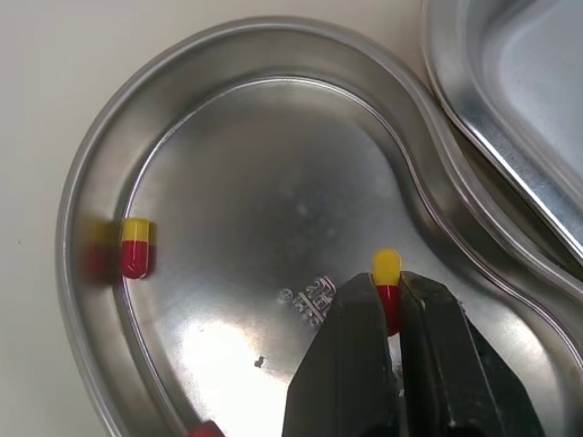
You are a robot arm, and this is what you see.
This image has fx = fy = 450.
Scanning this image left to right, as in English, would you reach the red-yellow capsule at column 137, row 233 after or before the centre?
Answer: before
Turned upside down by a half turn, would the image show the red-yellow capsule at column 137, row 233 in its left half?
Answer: no
